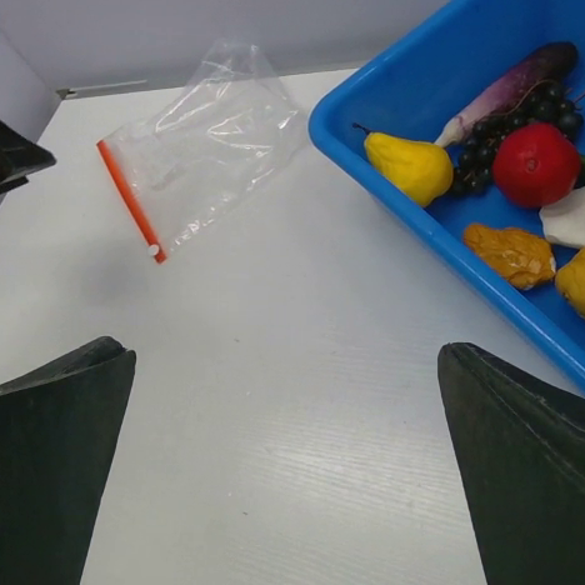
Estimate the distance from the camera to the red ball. Approximately 0.452 m
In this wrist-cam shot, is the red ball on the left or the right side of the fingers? Right
